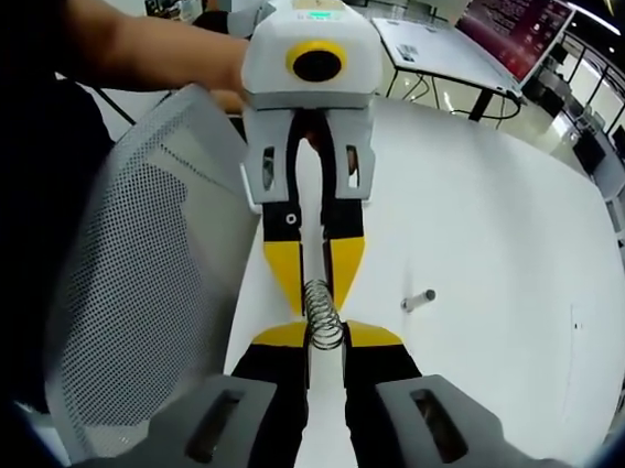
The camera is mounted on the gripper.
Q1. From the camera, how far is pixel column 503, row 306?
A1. Maybe 0.230 m.

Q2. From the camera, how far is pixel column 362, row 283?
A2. Maybe 0.254 m.

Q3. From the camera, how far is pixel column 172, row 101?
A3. Maybe 0.168 m.

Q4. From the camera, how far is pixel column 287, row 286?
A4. Maybe 0.135 m.

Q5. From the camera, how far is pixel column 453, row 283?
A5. Maybe 0.250 m.

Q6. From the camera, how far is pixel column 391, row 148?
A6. Maybe 0.355 m.

